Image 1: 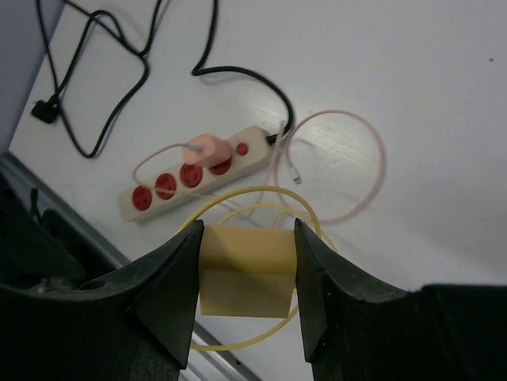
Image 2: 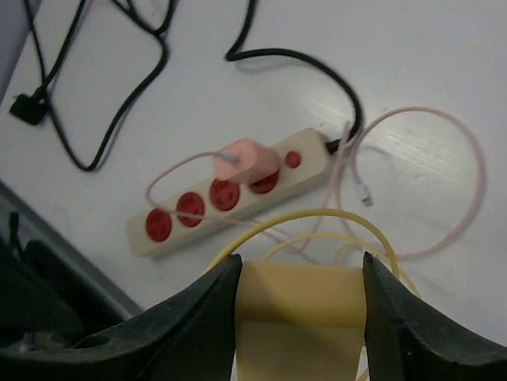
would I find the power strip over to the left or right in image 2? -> left
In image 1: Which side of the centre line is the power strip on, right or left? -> left
